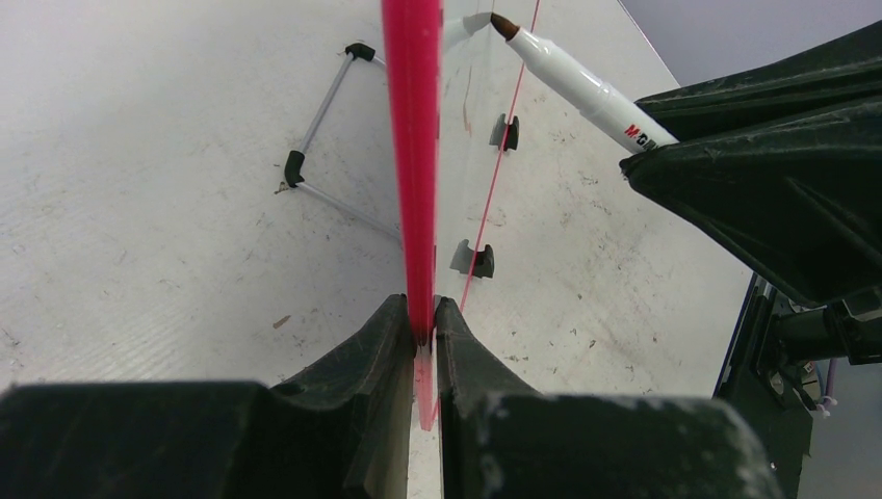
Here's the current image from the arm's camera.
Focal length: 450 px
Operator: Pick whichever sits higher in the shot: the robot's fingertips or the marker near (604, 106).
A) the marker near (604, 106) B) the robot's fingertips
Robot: A
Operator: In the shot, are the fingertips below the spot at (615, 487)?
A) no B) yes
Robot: A
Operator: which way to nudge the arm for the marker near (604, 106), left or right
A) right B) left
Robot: A
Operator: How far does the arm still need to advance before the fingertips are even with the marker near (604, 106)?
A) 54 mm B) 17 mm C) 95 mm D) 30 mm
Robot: B
